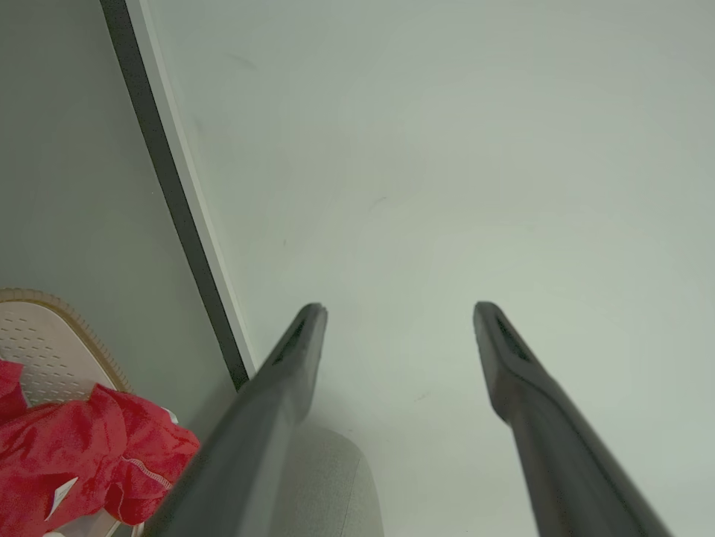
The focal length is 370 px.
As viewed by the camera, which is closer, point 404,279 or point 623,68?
point 623,68

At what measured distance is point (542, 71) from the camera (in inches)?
18.02

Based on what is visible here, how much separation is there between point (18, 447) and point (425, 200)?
1.762 ft

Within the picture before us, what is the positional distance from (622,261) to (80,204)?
0.794 metres

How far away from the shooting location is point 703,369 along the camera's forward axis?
591mm

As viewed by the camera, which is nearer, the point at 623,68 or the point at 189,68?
the point at 623,68

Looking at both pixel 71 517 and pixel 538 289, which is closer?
pixel 71 517

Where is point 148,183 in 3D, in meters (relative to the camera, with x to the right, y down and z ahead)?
(-0.339, -0.139, 0.624)

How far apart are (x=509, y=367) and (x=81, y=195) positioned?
1.985 ft

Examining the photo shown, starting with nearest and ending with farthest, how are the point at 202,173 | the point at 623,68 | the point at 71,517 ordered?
the point at 71,517 < the point at 623,68 < the point at 202,173

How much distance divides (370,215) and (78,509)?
50.2 cm

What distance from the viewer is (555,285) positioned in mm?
585

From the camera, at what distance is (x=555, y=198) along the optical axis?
52.3 cm

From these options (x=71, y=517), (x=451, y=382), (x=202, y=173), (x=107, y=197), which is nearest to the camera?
(x=71, y=517)

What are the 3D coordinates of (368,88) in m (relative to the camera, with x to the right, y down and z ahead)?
(0.016, -0.249, 0.514)

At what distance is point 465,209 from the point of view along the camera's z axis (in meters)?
0.560

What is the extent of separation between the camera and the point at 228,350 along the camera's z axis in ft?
2.628

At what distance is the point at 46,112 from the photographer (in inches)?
18.38

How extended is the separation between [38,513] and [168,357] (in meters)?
0.365

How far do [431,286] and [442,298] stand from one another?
0.030 m

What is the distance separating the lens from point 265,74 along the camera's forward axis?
535 mm

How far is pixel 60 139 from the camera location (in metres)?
0.484

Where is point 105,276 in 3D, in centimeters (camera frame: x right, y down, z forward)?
(-36.1, 1.2, 54.6)
